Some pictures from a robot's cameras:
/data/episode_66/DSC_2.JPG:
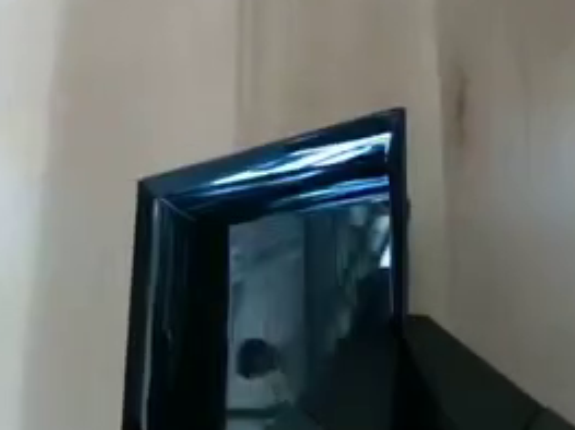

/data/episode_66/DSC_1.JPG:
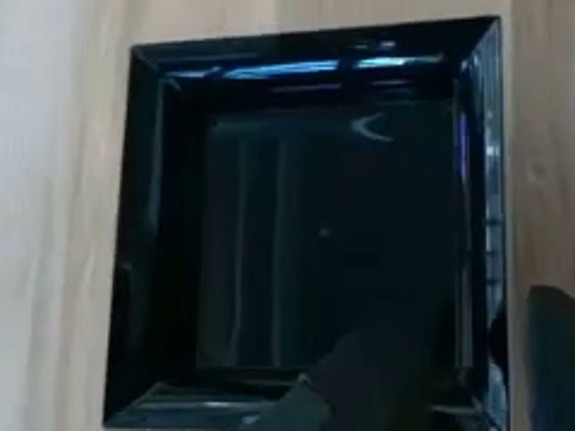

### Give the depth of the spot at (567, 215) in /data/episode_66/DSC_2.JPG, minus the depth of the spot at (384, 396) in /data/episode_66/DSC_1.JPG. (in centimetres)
5.2 cm

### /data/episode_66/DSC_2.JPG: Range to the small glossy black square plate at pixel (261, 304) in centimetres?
12.8 cm

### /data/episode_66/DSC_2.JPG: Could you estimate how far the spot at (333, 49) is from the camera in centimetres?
14.5 cm

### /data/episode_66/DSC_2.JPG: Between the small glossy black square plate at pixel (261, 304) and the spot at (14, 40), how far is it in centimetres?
9.4 cm

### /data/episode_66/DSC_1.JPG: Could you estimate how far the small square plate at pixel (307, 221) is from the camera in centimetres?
12.2 cm

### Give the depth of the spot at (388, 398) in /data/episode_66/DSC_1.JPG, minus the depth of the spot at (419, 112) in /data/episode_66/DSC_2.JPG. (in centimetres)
-6.6 cm

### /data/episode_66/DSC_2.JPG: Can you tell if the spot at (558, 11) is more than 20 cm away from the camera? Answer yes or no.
no

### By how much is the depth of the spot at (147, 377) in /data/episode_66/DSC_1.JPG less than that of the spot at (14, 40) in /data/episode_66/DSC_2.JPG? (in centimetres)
5.5 cm

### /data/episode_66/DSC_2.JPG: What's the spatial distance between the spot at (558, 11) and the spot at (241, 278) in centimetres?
7.8 cm

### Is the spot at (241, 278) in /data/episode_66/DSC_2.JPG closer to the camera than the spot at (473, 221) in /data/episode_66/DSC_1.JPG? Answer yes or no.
no

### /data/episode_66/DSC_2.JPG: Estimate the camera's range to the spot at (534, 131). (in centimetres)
12.7 cm

